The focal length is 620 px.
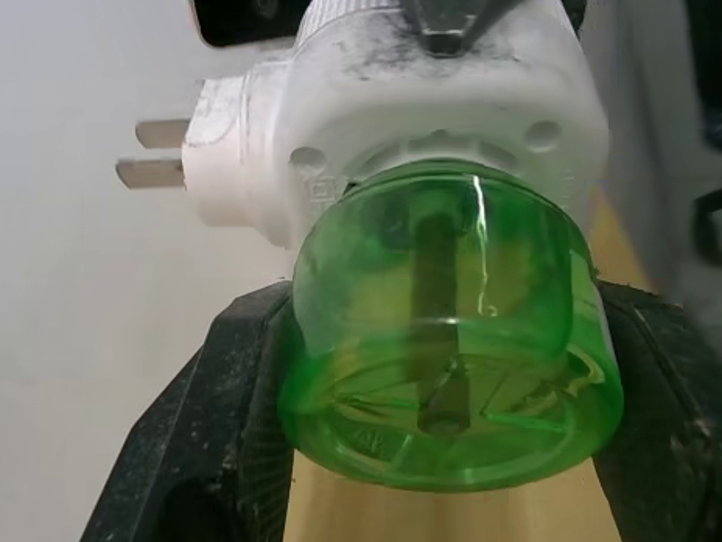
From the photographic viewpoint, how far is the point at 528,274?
7.1cm

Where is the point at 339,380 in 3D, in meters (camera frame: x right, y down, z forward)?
(-0.002, 0.012, 0.071)

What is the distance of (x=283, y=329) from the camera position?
7.9cm

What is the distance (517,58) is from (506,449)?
5.3 centimetres

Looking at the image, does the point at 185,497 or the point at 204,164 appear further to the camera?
the point at 204,164

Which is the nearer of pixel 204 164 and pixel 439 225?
pixel 439 225

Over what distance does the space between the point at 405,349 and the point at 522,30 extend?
0.178ft

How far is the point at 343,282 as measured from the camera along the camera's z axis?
0.075 m

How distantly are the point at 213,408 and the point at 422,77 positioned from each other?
0.168 feet

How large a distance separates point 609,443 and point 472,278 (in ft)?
0.098

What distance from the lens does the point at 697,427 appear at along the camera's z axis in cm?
6.0

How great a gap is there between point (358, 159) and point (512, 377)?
0.041 meters

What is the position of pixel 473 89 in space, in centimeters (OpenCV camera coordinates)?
(1.5, -2.4, 8.0)

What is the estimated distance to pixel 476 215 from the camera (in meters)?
0.075

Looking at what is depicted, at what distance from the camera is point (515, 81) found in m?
0.080

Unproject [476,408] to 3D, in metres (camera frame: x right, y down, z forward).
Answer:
(0.014, 0.017, 0.075)

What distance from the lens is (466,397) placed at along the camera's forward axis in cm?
7.4

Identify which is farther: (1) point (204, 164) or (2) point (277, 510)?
(1) point (204, 164)

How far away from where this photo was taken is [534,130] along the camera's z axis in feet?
0.276

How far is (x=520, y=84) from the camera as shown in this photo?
79mm

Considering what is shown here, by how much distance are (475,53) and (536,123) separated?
13mm
